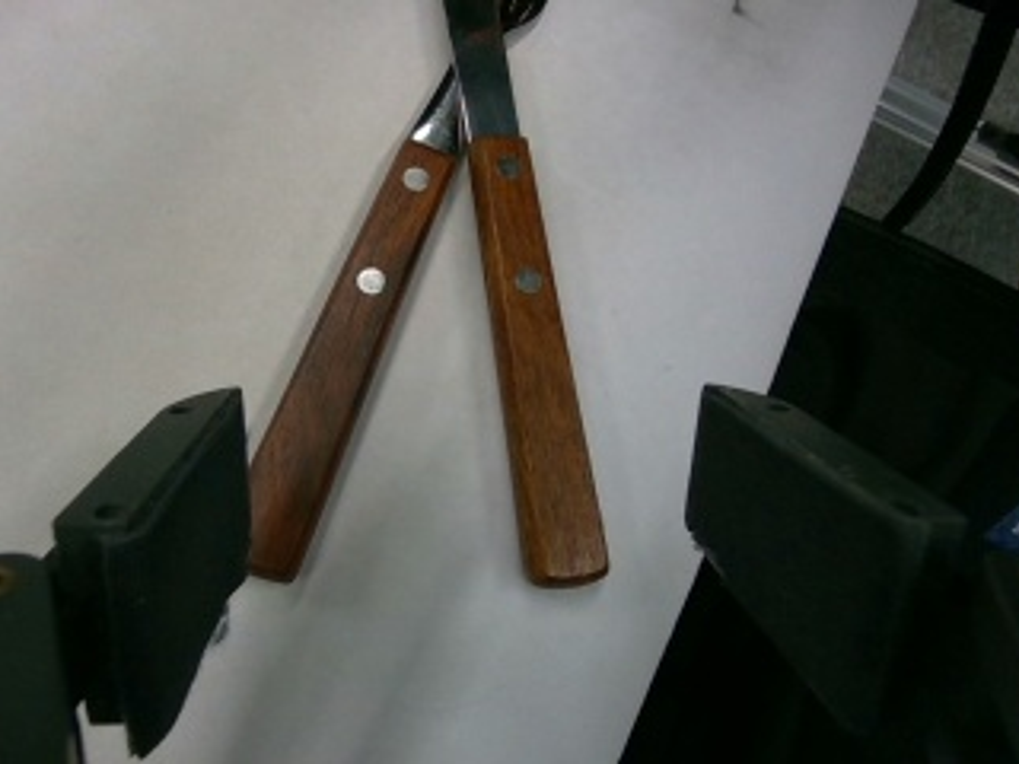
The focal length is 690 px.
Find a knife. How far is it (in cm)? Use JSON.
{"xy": [558, 523], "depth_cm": 13.4}
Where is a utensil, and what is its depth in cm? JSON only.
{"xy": [307, 437], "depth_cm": 13.3}
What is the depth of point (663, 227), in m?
0.167
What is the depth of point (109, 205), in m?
0.153
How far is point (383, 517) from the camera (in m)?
0.140
